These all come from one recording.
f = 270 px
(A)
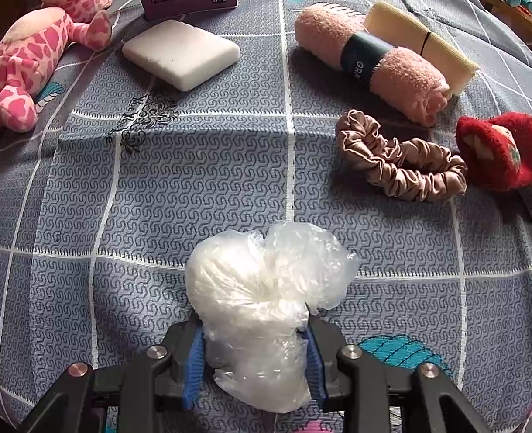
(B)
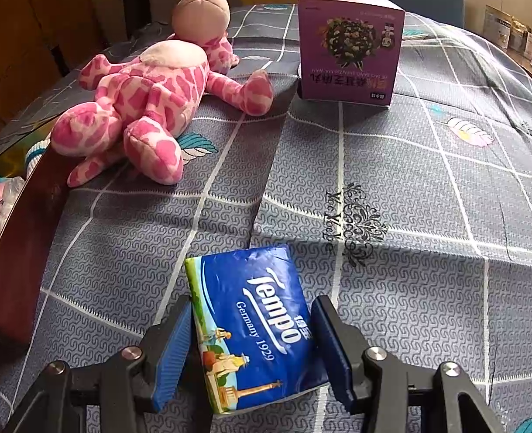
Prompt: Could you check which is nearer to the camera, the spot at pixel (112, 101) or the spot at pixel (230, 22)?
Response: The spot at pixel (112, 101) is closer.

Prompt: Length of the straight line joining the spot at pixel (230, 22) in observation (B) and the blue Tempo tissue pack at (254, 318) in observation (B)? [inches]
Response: Somewhere around 25.8 inches.

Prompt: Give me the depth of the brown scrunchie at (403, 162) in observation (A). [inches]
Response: Somewhere near 5.4 inches.

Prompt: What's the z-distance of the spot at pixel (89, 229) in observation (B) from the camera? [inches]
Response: Close to 7.2 inches.

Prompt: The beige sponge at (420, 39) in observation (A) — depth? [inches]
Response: That's 6.1 inches.

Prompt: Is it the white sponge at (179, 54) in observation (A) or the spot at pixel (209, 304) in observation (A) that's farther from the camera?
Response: The white sponge at (179, 54) in observation (A) is further away.

